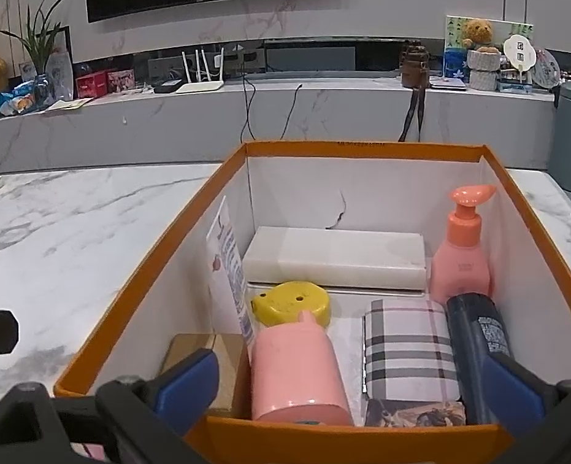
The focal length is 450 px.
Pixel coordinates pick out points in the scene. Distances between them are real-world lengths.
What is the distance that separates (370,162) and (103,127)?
1.862m

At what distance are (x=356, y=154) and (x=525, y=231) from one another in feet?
0.551

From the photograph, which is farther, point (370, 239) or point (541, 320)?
point (370, 239)

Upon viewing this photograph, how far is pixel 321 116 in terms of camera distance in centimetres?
174.1

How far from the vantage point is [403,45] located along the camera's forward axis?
1803 millimetres

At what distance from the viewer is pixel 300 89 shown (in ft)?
5.604

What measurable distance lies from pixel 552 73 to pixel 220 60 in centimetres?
141.6

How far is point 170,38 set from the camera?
195.9 cm

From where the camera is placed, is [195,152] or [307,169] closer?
[307,169]

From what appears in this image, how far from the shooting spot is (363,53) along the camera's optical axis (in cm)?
186.7

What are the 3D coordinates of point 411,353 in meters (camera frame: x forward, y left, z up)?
(0.271, -0.077, -0.075)

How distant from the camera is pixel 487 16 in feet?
5.361

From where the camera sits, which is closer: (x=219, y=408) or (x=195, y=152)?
(x=219, y=408)

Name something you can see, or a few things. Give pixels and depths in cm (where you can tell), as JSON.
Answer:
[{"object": "checked case", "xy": [410, 345], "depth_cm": 27.7}, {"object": "yellow cap", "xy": [291, 302]}, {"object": "brown box", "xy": [233, 376], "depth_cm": 22.2}, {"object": "orange box", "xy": [359, 438]}, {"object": "white flat box", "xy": [334, 250], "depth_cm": 38.5}, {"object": "upright pink pump bottle", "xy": [463, 250], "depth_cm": 29.8}]

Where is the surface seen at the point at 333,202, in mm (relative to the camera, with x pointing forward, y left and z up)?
(398, -41, 26)

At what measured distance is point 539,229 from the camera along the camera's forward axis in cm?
20.9

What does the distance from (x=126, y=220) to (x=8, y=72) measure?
2.352 meters

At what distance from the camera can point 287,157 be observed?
1.264 ft
